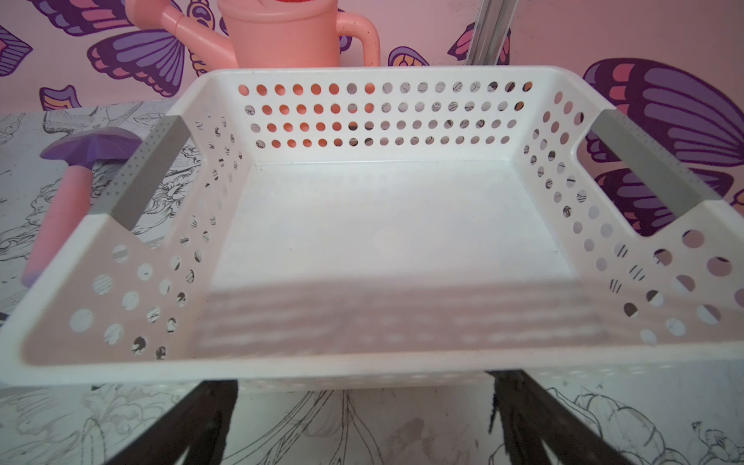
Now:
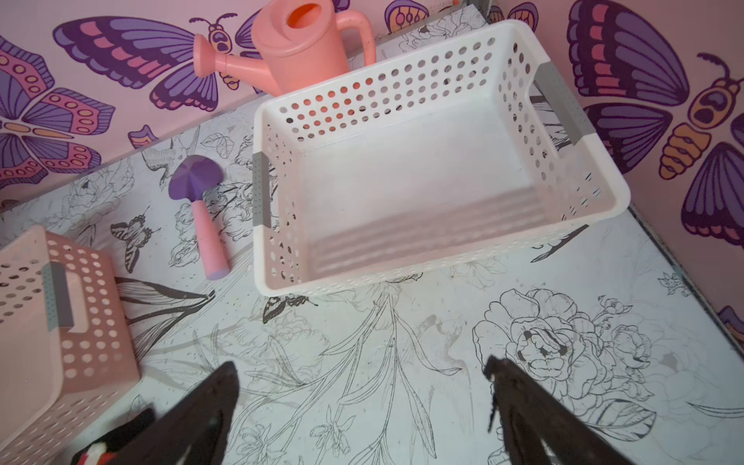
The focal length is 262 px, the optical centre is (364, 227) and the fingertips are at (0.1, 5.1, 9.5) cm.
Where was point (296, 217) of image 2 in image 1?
[210, 239]
